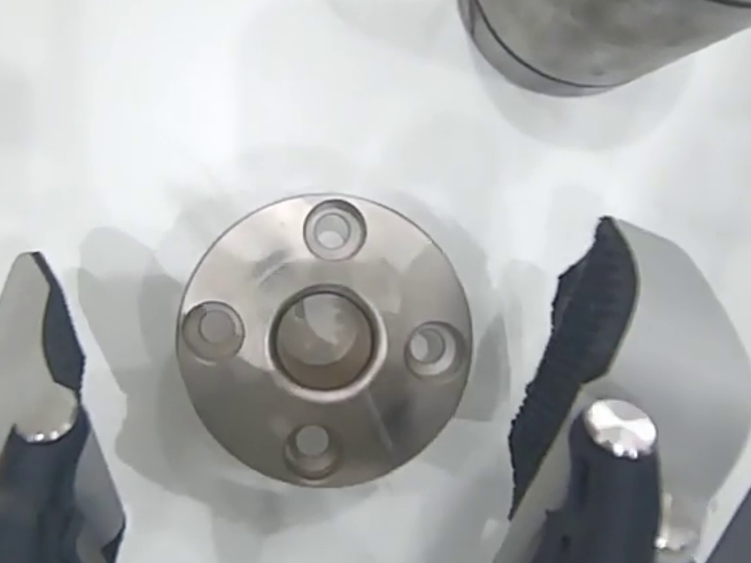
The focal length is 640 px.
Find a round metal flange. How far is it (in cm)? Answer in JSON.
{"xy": [327, 341], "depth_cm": 11.4}
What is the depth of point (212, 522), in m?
0.141
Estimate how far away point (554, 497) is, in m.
0.077
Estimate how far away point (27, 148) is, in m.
0.139
